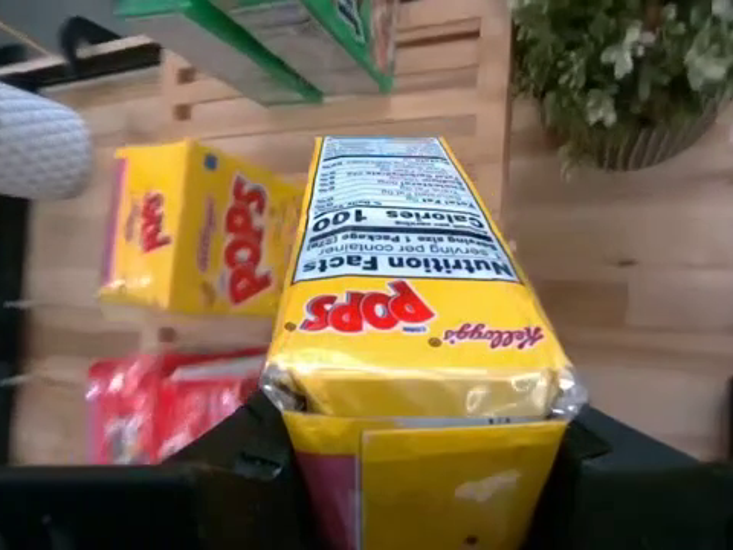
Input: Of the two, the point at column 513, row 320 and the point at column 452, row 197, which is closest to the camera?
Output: The point at column 513, row 320.
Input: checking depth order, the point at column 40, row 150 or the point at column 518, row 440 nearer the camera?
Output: The point at column 518, row 440.
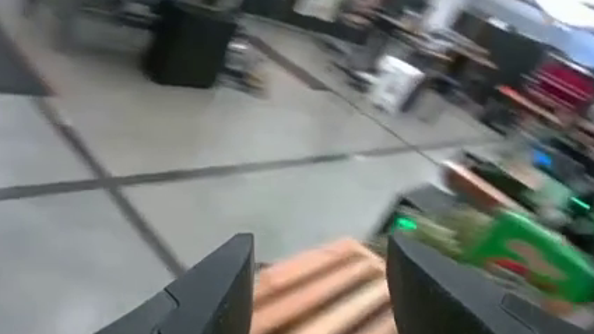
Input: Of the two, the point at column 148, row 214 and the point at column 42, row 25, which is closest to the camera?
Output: The point at column 148, row 214.
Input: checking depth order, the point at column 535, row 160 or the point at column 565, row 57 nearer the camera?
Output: The point at column 535, row 160.
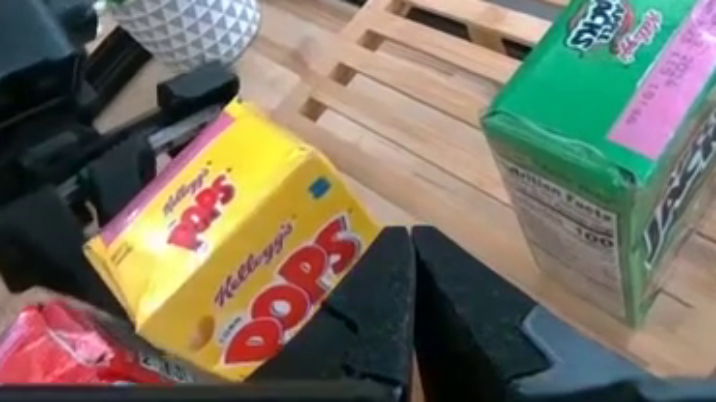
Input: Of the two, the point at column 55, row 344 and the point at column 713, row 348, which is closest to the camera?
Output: The point at column 55, row 344.
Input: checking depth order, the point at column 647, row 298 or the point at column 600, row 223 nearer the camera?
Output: The point at column 600, row 223.
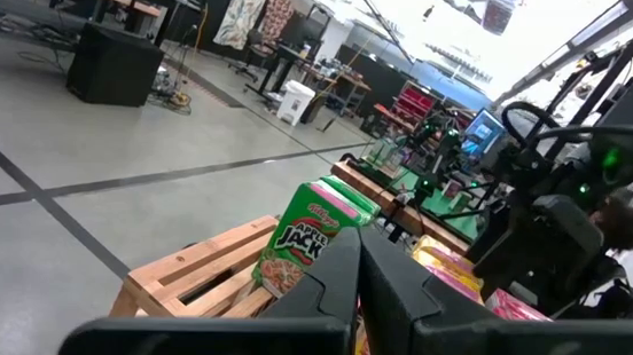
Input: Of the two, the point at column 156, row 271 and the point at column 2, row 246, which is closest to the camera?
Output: The point at column 156, row 271.
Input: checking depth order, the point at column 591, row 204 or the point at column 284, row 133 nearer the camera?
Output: The point at column 591, row 204.
